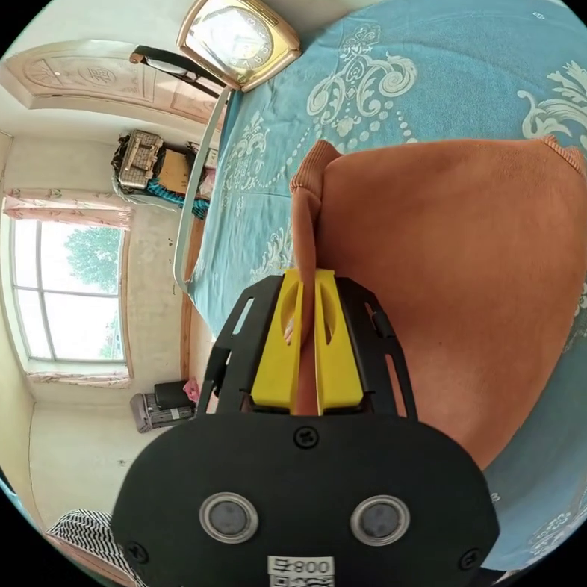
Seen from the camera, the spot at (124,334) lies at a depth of 3.20 m.
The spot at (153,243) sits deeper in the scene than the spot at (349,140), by 2.72 m.
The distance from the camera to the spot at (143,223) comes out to 2.82 m.
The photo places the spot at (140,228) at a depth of 2.83 m.
